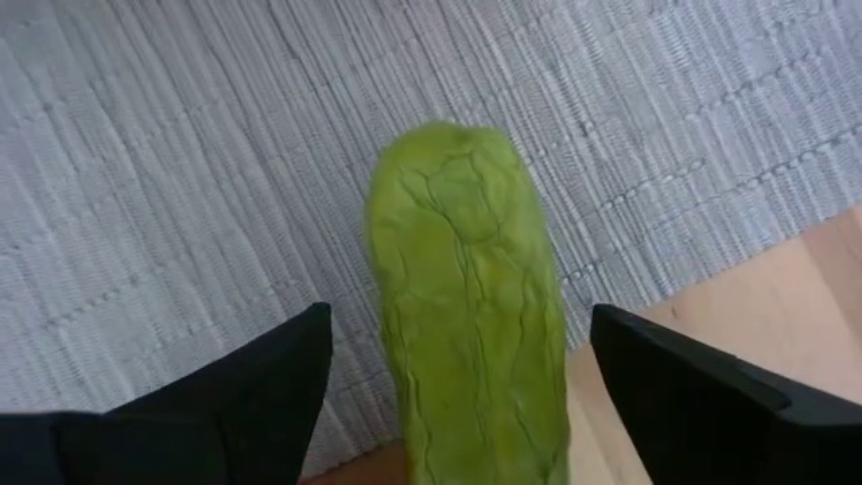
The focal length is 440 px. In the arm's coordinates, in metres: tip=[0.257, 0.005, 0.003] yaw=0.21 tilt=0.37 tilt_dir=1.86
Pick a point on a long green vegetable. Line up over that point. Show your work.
Long green vegetable: pixel (470, 297)
Going straight down, the gripper lands at: (470, 319)
Error right in the picture ≈ -0.001 m
Error up in the picture ≈ 0.007 m
Picture right, in the arm's axes = (cos(yaw), sin(yaw)) = (cos(0.21), sin(0.21)) = (0.978, 0.208)
Picture up, in the arm's axes = (-sin(yaw), cos(yaw)) = (-0.208, 0.978)
Move = error right · picture right + error up · picture up = -0.001 · (0.978, 0.208) + 0.007 · (-0.208, 0.978) = (-0.002, 0.007) m
Target = tip + move = (0.257, 0.005) + (-0.002, 0.007) = (0.255, 0.012) m
Length of the move = √((-0.002)² + 0.007²) = 0.007 m
Lined up before moving (within 0.02 m)? 0.007 < 0.02, so yes
